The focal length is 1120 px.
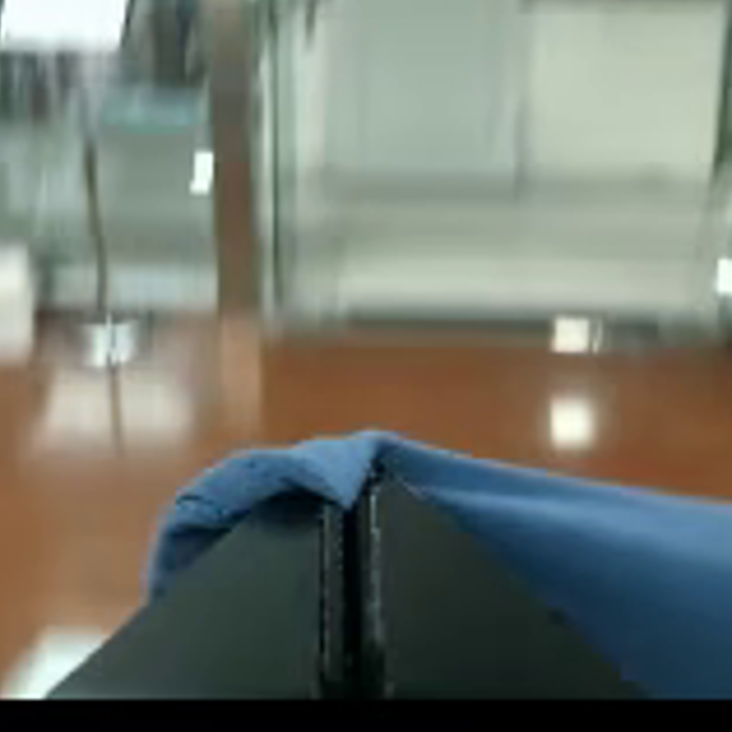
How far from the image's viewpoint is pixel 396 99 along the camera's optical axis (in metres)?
1.436

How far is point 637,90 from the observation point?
1.417 m

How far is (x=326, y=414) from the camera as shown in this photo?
4.268 feet

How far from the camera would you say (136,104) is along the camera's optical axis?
1.471 metres

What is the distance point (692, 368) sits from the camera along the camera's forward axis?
141.0 centimetres

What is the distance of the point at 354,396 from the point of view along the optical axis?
134.2 centimetres

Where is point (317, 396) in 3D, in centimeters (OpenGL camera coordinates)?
(-5.8, -3.6, -134.1)

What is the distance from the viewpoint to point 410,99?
4.710ft

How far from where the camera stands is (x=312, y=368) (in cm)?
140.9

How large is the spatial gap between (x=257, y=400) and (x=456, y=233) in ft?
1.242

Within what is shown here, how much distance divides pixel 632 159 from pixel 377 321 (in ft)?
1.322

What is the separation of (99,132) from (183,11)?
203 millimetres

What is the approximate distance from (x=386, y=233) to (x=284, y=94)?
0.231 m

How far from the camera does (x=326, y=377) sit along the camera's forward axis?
1389 millimetres

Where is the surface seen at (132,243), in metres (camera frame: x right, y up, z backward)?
(-0.329, 0.173, -1.562)

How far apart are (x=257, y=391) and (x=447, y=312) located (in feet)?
1.091

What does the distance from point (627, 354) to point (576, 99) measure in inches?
13.25

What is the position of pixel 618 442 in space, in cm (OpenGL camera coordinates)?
(28.1, -8.5, -124.5)
